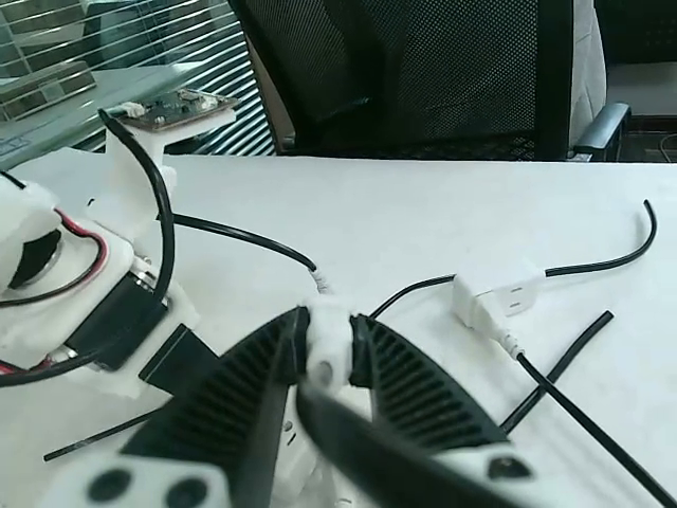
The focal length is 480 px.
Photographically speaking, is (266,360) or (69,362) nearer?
(266,360)

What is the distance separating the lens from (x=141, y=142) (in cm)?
16.0

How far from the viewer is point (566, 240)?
341mm

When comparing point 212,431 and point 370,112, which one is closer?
point 212,431

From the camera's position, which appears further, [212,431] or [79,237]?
[79,237]

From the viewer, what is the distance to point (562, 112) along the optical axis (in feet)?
1.906

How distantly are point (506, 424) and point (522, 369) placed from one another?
40 millimetres

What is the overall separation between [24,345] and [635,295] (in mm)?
307

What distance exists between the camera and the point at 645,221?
1.139 ft

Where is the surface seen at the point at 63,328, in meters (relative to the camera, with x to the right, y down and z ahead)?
(-0.088, 0.023, 0.149)

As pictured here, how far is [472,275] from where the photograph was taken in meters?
0.278

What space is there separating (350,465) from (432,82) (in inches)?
24.23

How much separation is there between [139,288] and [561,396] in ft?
0.622

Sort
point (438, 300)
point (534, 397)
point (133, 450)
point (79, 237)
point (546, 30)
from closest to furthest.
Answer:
point (133, 450) → point (79, 237) → point (534, 397) → point (438, 300) → point (546, 30)

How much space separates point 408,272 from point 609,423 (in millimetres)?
152

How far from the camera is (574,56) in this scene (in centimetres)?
53.4

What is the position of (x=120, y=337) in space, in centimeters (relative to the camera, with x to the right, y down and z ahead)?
(-7.6, 2.8, 16.1)

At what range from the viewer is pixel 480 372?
25.9cm

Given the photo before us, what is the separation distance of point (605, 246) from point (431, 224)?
4.85 inches

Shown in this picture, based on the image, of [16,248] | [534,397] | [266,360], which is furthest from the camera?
[534,397]

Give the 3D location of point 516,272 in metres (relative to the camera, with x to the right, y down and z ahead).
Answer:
(0.100, 0.011, 0.280)

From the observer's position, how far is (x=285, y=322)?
0.406 feet

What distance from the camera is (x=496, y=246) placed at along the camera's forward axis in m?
0.347
